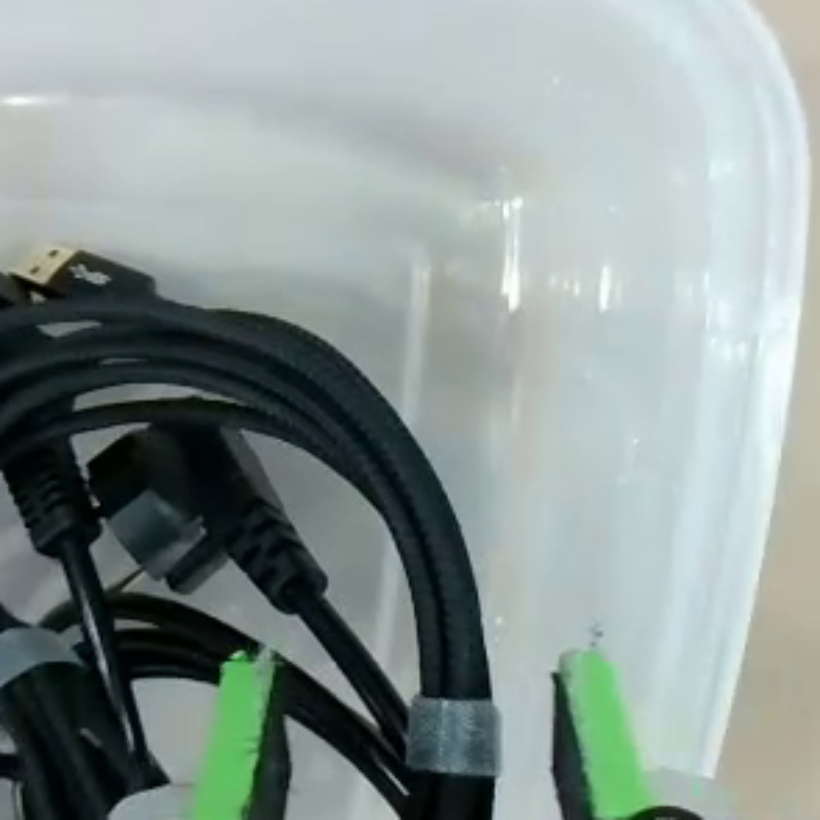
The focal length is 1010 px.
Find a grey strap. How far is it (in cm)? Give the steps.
Position in the image: (454, 732)
Edge pixels: (410, 734), (499, 740)
Span in the image = √((499 - 410)² + (740 - 734)²) = 89 px
Real span ≈ 1.3 cm
Depth = focal length · real span / span in the image = 1010 · 1.3 / 89 = 14.8 cm
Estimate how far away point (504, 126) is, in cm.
20.9
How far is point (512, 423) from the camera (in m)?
0.238
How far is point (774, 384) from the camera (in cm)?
12.9
